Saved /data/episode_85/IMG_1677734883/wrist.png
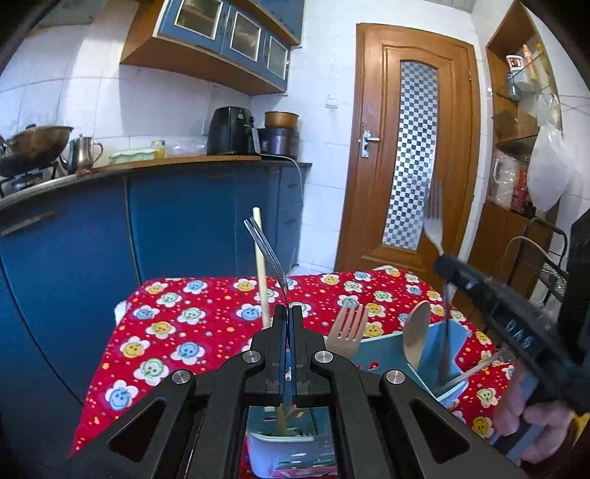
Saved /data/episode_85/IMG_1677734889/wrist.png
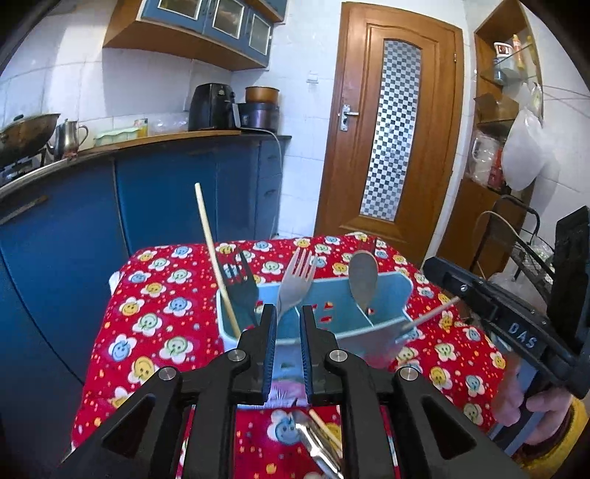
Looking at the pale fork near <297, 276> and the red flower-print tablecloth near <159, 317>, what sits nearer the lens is the pale fork.
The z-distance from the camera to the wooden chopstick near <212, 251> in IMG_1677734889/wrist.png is 0.173 m.
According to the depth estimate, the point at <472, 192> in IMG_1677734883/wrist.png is 1.073 m from the camera.
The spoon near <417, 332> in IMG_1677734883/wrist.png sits 0.142 m from the camera.
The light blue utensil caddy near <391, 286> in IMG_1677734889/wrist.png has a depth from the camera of 0.234 m.
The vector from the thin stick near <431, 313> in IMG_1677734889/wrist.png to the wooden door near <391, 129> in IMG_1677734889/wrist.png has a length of 1.396 m.
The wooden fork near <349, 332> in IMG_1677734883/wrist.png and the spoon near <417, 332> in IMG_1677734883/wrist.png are 0.058 m apart.
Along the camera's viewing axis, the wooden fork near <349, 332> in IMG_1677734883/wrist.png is 0.134 m out.
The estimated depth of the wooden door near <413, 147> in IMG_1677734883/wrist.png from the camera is 1.157 m.
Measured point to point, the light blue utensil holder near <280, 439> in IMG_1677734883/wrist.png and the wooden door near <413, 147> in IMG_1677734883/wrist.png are 1.517 m apart.
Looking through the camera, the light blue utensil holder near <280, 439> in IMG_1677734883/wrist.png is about 0.077 m away.
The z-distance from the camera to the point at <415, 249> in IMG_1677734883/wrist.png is 1.373 m.
